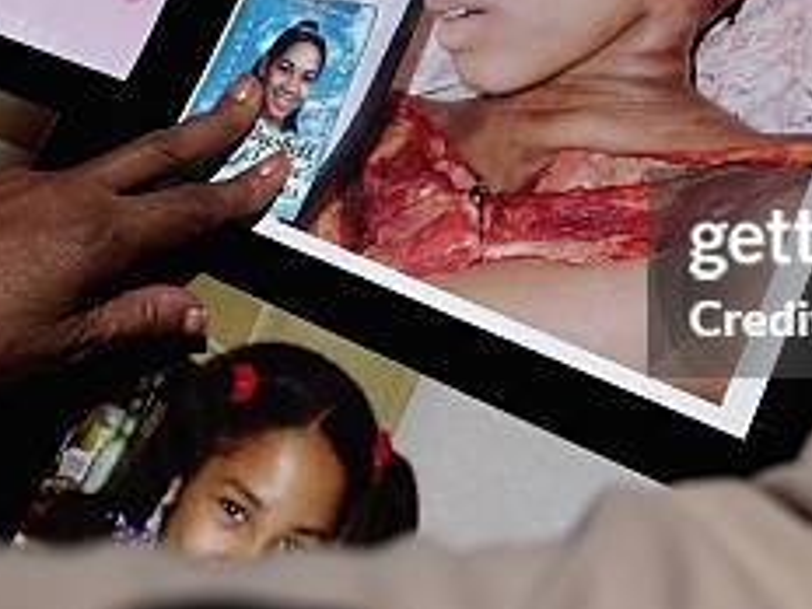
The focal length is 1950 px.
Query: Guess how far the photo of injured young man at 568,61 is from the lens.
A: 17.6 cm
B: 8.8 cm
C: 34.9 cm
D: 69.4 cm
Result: D
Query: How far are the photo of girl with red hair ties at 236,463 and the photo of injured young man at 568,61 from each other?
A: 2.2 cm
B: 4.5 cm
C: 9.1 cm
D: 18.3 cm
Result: D
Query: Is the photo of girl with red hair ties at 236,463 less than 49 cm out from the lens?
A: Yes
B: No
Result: B
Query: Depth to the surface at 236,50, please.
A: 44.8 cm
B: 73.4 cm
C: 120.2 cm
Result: B
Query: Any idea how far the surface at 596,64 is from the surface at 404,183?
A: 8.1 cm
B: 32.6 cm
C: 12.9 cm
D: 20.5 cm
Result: A
